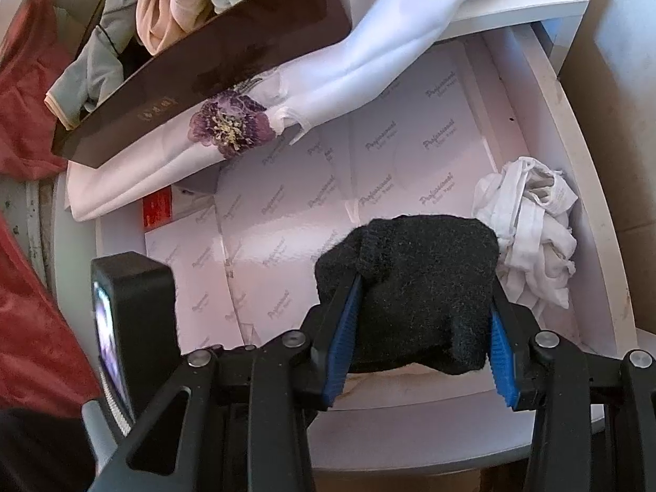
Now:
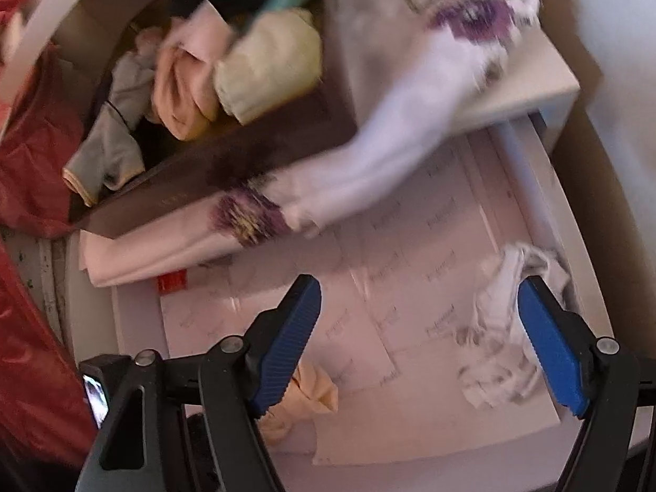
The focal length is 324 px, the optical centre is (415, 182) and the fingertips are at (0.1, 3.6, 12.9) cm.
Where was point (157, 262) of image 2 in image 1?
[138, 183]
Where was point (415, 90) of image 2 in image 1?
out of view
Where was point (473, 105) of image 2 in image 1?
[476, 6]
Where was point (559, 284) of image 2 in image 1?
[567, 203]
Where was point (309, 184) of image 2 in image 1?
[298, 82]
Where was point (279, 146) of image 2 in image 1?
[269, 47]
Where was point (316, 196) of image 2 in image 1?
[304, 94]
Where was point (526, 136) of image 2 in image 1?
[531, 50]
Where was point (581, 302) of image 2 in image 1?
[591, 227]
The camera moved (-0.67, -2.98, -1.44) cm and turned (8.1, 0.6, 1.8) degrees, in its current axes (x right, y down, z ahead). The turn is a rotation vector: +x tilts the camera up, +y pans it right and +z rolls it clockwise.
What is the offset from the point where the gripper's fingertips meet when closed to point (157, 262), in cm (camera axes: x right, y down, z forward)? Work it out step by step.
Same point in image 1: (138, 183)
Lens distortion: too large to triangulate
Depth by eye ≈ 18.3 cm
Right of the camera ≈ -19.6 cm
Down from the camera ≈ 6.1 cm
Offset = (right, down, depth) - fingertips = (-19.6, 6.1, 18.3) - (0.1, 3.6, 12.9) = (-19.7, 2.5, 5.4) cm
Between the fingers? no
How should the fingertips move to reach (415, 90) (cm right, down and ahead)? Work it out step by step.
Same point in image 1: out of view, so can't triangulate
Depth by eye ≈ 17.0 cm
Right of the camera ≈ 0.0 cm
Down from the camera ≈ -5.0 cm
Offset = (right, down, depth) - fingertips = (0.0, -5.0, 17.0) - (0.1, 3.6, 12.9) = (-0.1, -8.6, 4.1) cm
Between the fingers? no
